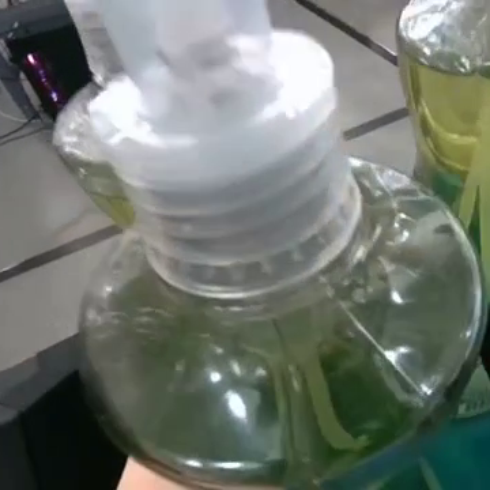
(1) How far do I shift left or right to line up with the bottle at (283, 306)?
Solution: 0.4 in to the left
